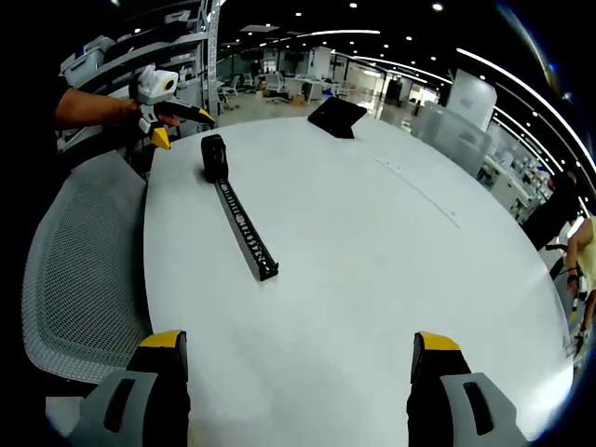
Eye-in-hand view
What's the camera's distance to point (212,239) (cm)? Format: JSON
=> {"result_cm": 26.7}
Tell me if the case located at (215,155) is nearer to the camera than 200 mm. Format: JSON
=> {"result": false}
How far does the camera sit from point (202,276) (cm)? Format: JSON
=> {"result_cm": 22.7}
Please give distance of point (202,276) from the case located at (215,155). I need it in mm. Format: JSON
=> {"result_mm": 233}
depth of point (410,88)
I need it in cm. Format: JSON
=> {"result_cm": 387.4}
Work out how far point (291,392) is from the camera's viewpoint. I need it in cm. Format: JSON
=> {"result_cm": 15.2}
